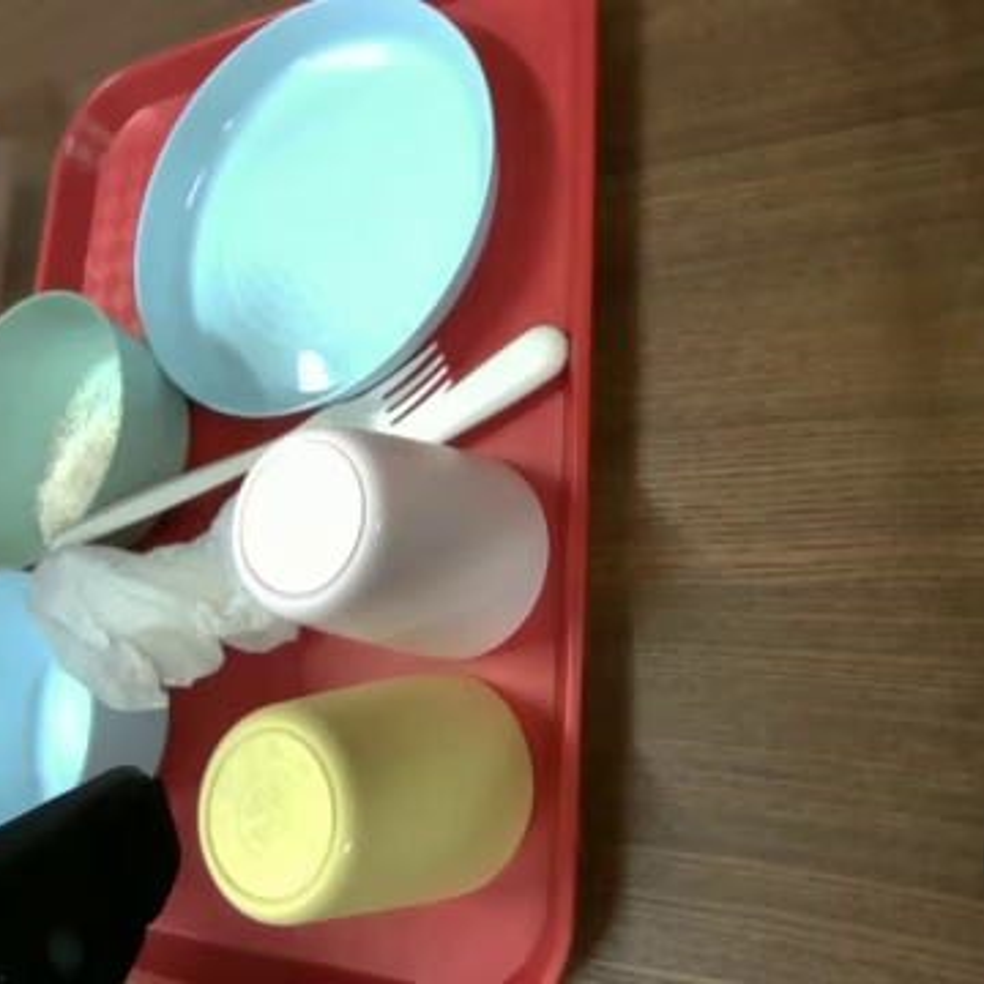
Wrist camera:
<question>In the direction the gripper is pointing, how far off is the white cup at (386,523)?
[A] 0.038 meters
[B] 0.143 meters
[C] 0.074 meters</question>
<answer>B</answer>
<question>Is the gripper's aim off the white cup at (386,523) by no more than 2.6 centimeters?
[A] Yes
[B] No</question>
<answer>B</answer>
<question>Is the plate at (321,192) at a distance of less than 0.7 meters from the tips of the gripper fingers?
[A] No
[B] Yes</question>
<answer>B</answer>
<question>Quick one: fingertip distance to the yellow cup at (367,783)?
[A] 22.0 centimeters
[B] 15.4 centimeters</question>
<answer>B</answer>
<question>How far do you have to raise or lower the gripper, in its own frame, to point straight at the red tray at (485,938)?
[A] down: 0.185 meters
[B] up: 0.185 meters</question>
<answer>A</answer>
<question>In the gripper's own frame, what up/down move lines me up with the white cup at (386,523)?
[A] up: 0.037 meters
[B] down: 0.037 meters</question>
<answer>B</answer>
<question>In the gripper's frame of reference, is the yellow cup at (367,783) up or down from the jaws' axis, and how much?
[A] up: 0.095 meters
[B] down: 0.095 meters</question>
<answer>B</answer>
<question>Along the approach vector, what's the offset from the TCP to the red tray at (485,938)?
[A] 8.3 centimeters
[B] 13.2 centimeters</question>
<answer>B</answer>
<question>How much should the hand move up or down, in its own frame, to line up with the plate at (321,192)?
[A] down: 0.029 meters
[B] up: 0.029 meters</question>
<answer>B</answer>
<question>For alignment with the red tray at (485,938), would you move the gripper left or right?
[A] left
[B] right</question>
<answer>A</answer>
